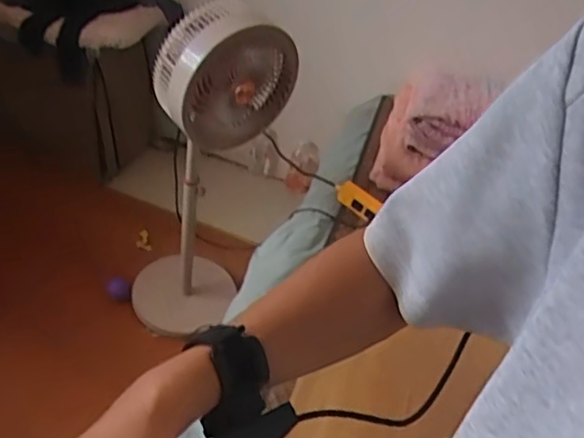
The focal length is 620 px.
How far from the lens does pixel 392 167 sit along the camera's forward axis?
1.71 metres

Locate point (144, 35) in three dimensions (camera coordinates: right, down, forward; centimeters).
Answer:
(-48.0, -59.1, 199.7)

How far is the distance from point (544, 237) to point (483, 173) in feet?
0.16

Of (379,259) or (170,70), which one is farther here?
(170,70)

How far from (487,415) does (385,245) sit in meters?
0.14

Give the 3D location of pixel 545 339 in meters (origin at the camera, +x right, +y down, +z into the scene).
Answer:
(0.121, 0.059, 0.313)

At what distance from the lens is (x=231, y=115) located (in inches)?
52.75

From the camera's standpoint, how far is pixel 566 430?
0.30m

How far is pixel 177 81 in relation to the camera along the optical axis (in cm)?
125.5

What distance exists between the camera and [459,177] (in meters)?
0.39

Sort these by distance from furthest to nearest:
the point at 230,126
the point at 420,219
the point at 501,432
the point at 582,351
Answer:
the point at 230,126
the point at 420,219
the point at 501,432
the point at 582,351

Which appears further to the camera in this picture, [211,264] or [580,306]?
[211,264]

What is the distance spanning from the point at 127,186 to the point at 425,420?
151.8 cm

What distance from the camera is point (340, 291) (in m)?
0.45

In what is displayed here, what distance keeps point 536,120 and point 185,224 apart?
149.4 cm

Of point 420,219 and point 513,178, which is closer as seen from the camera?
point 513,178

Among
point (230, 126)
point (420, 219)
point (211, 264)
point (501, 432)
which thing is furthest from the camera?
point (211, 264)

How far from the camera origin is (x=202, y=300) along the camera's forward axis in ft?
6.26

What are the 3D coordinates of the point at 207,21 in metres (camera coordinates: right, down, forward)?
(-0.175, -0.397, 1.265)

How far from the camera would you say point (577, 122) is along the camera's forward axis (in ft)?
1.07

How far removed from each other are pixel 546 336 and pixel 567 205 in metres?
0.07

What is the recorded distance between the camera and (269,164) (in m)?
2.48
